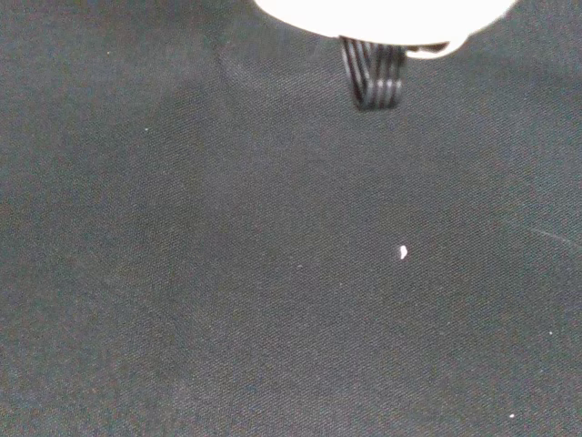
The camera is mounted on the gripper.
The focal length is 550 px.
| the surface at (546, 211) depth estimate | 20cm |
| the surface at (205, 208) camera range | 19cm |
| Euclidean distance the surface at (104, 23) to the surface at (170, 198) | 7cm |
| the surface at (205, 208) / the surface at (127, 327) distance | 5cm |
